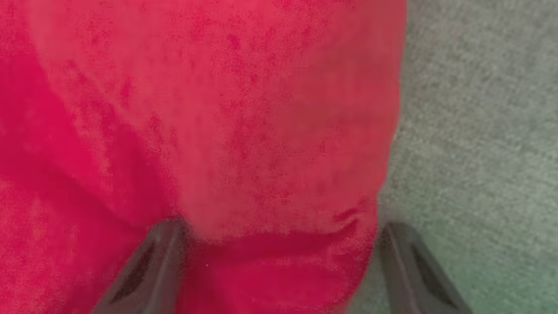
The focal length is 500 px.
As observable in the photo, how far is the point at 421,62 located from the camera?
98 mm

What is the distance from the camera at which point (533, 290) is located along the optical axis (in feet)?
0.298

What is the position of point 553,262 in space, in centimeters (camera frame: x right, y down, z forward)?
(4.9, 1.9, 9.0)

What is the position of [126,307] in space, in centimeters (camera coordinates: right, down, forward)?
(-2.5, 2.4, 8.1)

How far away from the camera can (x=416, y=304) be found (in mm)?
81

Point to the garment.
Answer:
(32, 38)

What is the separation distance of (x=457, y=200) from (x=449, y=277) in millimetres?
15

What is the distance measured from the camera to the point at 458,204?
0.095m

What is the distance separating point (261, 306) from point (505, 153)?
0.177 feet

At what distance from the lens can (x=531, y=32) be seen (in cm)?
9.4

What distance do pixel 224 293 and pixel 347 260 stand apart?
0.025 metres

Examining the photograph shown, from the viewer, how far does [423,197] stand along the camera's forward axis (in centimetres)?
9.6

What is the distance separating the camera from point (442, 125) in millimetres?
96

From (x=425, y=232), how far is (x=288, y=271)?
0.027 meters

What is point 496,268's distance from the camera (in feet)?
0.304
